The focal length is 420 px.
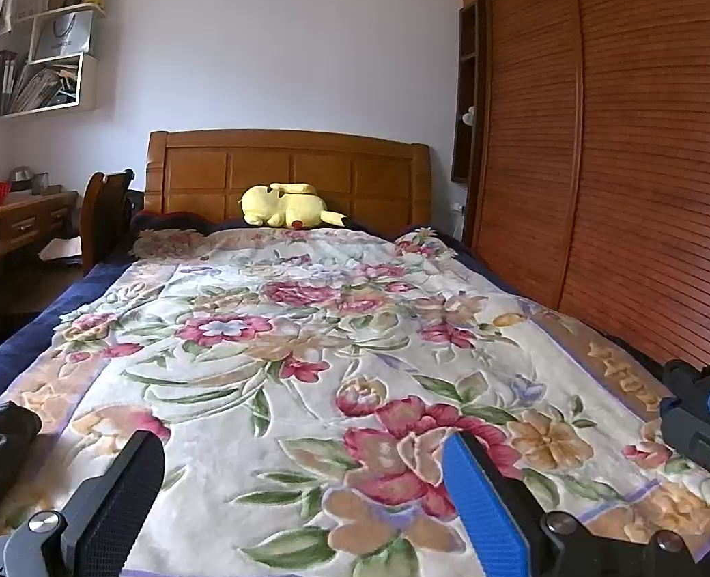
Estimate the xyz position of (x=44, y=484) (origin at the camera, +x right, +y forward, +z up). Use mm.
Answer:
(-364, 358, -228)

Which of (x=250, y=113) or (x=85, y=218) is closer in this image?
(x=85, y=218)

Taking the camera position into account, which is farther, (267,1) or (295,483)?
(267,1)

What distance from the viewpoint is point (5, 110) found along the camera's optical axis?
54.20 inches

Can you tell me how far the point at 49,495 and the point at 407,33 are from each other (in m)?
2.37

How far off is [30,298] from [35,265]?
1.128ft

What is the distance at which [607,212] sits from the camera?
1054mm

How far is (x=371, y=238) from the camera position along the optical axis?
1754 millimetres

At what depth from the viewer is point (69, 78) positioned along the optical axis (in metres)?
1.47

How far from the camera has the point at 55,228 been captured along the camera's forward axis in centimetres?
155.6

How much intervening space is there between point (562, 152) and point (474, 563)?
1296 millimetres

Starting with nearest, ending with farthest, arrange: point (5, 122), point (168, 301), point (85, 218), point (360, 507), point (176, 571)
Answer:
1. point (176, 571)
2. point (360, 507)
3. point (168, 301)
4. point (85, 218)
5. point (5, 122)

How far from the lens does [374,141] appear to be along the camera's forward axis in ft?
6.71

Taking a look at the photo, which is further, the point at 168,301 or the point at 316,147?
the point at 316,147

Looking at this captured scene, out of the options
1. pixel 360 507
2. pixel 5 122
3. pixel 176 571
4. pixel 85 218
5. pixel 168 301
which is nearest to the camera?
pixel 176 571

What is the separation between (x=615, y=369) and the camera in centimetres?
75.9

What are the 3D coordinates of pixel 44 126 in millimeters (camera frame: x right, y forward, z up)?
(-1569, 1639, 905)

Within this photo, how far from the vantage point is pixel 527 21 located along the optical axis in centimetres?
132.3

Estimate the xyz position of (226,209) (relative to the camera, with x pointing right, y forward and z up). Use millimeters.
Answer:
(-595, 1897, 381)

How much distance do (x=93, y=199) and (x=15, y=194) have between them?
35.18 inches

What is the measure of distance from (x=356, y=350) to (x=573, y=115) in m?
1.06

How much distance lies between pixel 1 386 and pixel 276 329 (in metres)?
0.58

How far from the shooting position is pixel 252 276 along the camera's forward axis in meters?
1.31
